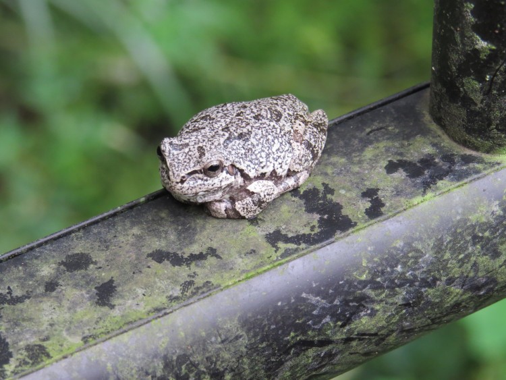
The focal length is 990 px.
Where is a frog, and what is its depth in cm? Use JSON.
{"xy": [243, 154], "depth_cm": 22.8}
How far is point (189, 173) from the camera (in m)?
0.22
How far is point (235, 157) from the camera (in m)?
0.23
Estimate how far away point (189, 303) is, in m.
0.20
